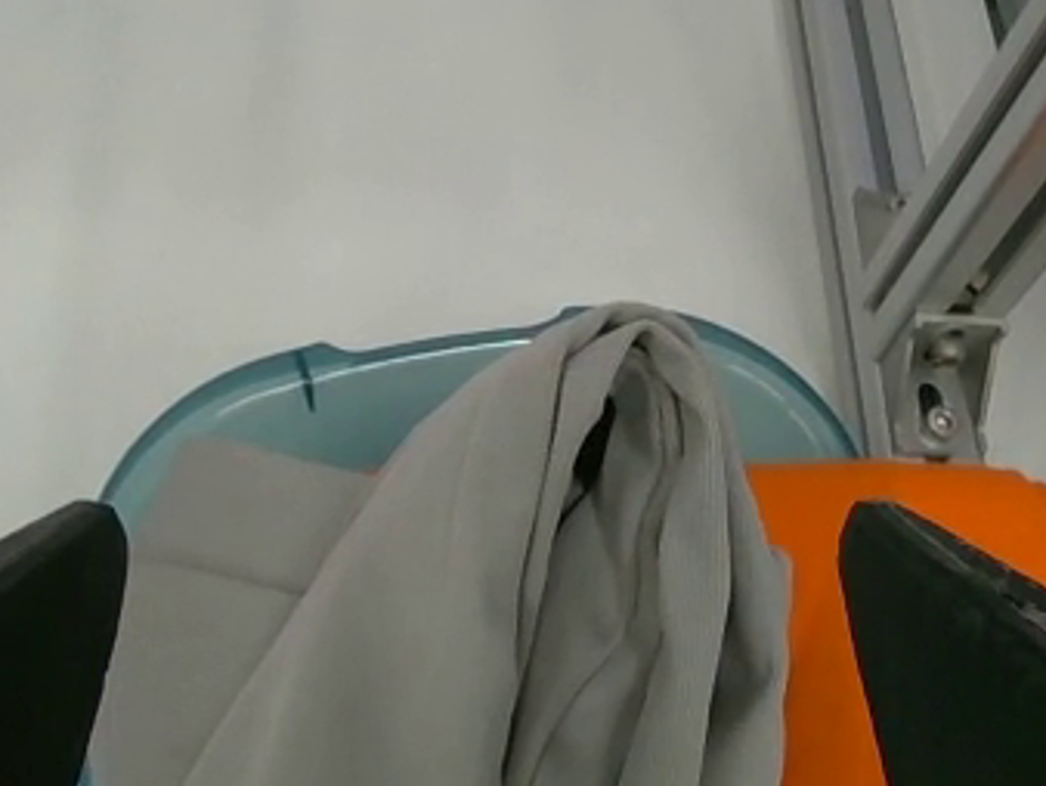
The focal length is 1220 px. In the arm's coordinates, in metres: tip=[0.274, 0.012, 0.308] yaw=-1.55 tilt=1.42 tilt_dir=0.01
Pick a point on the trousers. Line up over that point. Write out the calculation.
Trousers: pixel (543, 688)
Where the gripper would land: (447, 738)
Error right in the picture ~ 0.020 m
Error up in the picture ~ 0.012 m
Picture right, in the arm's axes = (cos(yaw), sin(yaw)) = (cos(-1.55), sin(-1.55)) = (0.021, -1.000)
Picture up, in the arm's axes = (-sin(yaw), cos(yaw)) = (1.000, 0.021)
Move = error right * picture right + error up * picture up = 0.020 * (0.021, -1.000) + 0.012 * (1.000, 0.021) = (0.012, -0.020) m
Goal = tip + move = (0.274, 0.012) + (0.012, -0.020) = (0.286, -0.008) m
Length of the move = sqrt(0.012**2 + (-0.020)**2) = 0.023 m
Lined up before the move (within 0.02 m)? 0.023 >= 0.02, so no
